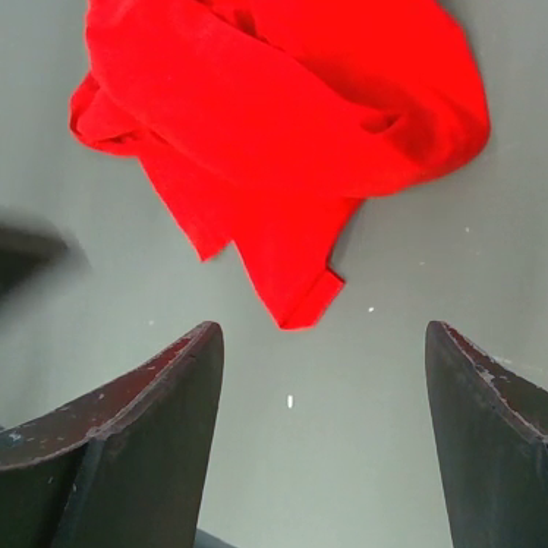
the red cloth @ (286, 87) offset from gripper (L/R)	Left by 0.026m.
end effector to the red cloth axial	0.216m.
